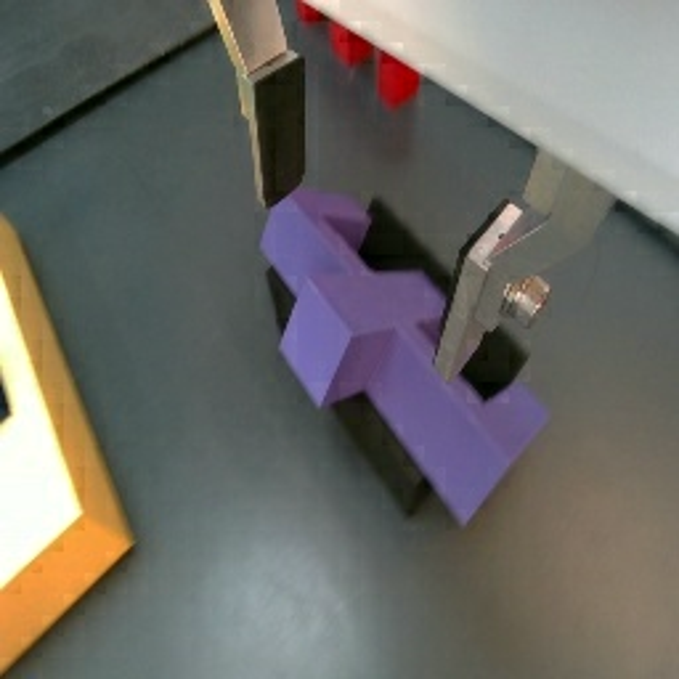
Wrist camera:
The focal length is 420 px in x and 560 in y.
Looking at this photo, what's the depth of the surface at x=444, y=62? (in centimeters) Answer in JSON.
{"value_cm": 7.1}
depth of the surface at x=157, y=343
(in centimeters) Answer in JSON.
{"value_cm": 28.1}
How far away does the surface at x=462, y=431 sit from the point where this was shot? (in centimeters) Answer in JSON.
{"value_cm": 17.1}
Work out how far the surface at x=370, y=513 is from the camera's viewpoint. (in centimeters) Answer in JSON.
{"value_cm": 22.8}
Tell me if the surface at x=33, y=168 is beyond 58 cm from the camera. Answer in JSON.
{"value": false}
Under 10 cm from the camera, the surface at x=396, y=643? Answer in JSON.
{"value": false}
